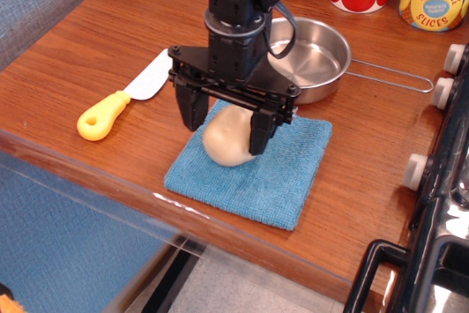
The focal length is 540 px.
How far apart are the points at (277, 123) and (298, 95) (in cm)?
2.7
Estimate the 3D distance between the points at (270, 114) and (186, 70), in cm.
7.1
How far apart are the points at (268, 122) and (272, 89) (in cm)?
2.5
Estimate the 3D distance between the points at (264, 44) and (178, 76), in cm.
6.8
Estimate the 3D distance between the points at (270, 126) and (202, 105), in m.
0.071
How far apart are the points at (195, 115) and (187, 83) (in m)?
0.034
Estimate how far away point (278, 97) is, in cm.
37.7
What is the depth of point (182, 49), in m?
0.394
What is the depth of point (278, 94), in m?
0.366
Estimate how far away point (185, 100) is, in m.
0.400
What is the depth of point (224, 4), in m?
0.333
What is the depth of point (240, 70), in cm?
36.1
